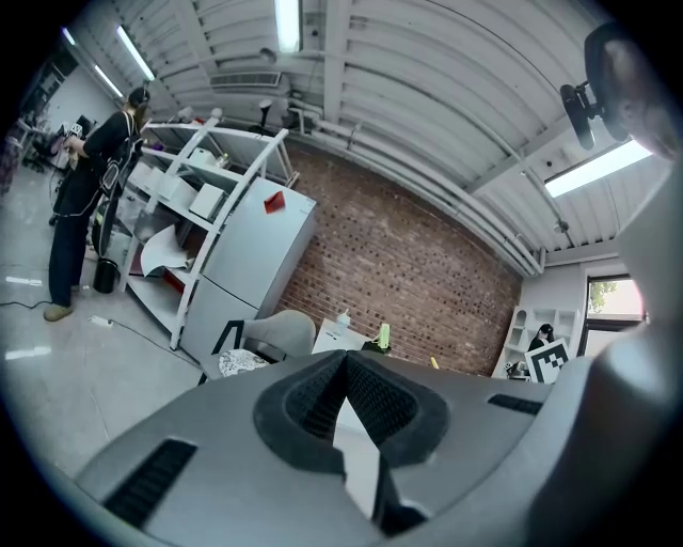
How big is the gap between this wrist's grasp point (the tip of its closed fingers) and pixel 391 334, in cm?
177.4

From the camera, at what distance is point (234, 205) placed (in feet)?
3.686

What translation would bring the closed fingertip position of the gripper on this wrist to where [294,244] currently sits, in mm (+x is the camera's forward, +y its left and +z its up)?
(986, 363, 248)

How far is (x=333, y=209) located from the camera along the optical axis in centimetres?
173.1

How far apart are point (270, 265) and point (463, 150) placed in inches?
87.22

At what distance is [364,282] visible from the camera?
5.576ft

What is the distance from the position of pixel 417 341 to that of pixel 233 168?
10.213 feet

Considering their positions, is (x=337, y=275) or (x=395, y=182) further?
(x=395, y=182)

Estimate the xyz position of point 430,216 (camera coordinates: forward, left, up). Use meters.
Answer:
(1.864, -1.094, 0.708)

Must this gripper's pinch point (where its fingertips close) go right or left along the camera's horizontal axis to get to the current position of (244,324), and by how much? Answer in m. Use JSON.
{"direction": "left", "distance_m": 0.592}

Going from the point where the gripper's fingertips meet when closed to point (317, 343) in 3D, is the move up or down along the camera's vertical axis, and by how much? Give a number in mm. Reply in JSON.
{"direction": "down", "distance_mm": 313}

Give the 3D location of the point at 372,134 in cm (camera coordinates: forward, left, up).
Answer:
(164.0, -35.1, 171.5)

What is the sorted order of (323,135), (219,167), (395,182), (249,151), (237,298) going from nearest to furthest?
(237,298) → (219,167) → (249,151) → (323,135) → (395,182)

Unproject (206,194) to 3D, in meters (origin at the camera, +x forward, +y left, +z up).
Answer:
(0.984, 1.100, 0.613)

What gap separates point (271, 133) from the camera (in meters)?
1.082

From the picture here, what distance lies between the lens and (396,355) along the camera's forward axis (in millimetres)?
1670

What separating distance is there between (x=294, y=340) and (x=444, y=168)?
2.432 m

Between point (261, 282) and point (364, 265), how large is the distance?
1050 mm

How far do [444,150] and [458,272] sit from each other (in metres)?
1.503

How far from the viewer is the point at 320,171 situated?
1758 mm

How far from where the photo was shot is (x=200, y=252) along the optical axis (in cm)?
91.6

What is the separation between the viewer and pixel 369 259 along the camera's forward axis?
67.98 inches

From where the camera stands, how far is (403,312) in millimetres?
1720

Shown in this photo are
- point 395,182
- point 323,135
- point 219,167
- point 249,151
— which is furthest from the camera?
point 395,182

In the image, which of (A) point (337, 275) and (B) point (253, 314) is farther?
(A) point (337, 275)

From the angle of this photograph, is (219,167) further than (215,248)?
Yes

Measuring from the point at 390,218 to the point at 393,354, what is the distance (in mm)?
1555
